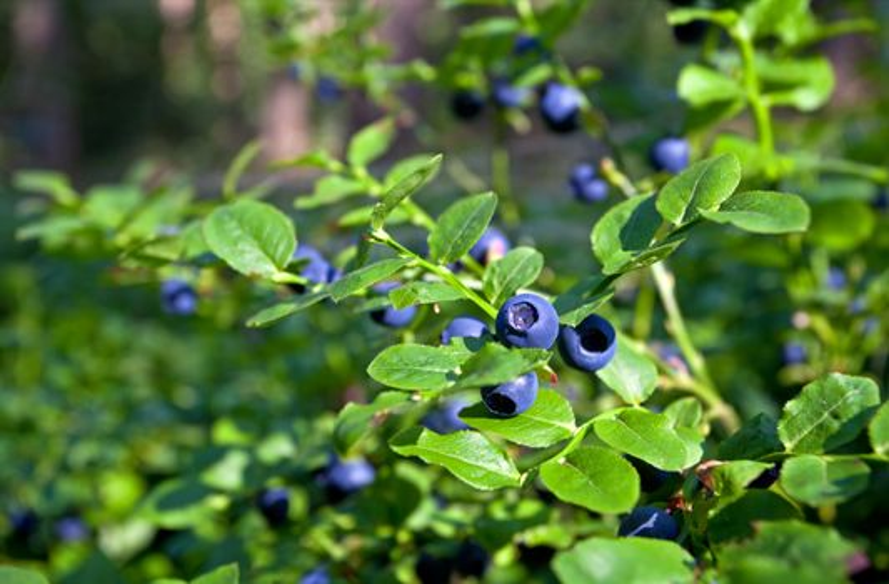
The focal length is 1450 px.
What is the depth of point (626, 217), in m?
0.217
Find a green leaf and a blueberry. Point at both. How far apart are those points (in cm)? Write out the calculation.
Green leaf: at (461, 456), depth ≈ 19.9 cm
Blueberry: at (649, 524), depth ≈ 19.4 cm
Offset across the image ≈ 2.7 cm
Depth offset = 19.9 − 19.4 = 0.5 cm
Distance = √(offset across the image² + depth offset²) = √(2.7² + 0.5²) = 2.7 cm
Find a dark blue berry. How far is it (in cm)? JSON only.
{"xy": [587, 344], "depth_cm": 21.2}
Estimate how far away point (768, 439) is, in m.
0.202
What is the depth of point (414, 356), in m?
0.199
